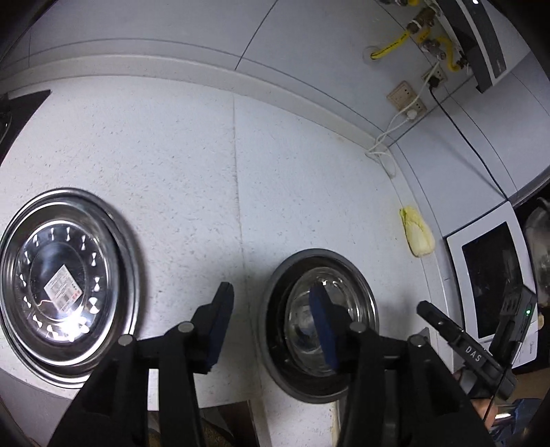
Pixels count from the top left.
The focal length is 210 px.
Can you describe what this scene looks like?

A pale speckled countertop runs along a tiled wall, with shiny round metal dishes on the left and a dark-rimmed round vessel with a clear dish inside it near the middle. A yellow item lies near the wall on the right, close to a white-framed appliance with a dark front. Black gripper parts reach in from the bottom and right edges.

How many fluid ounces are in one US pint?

There are 16 US fluid ounces in one US pint.

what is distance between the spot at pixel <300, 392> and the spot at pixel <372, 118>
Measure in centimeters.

Roughly 67.4cm.

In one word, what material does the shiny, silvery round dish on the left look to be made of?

Metal

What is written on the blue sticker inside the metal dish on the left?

The sticker is white, not blue.

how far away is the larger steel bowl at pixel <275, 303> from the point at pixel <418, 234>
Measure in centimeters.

I get 48.1cm.

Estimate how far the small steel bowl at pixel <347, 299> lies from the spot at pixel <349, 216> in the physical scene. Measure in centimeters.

I get 19.9cm.

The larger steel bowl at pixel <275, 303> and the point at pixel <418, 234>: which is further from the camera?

The point at pixel <418, 234> is further.

